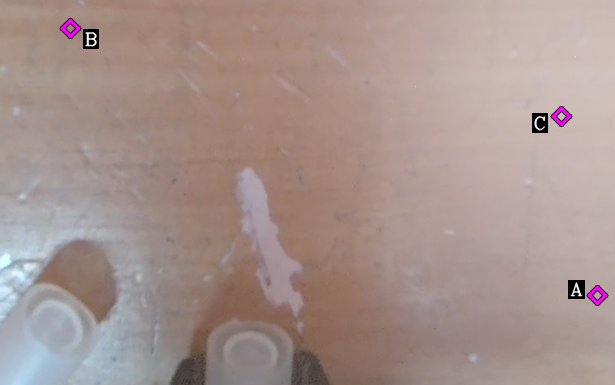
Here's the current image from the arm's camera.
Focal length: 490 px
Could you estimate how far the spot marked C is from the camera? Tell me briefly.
About 90 millimeters.
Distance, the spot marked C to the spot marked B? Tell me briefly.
Looks like 85 millimeters.
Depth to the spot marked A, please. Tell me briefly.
It's about 104 millimeters away.
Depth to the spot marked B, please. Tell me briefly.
Roughly 75 millimeters from the viewpoint.
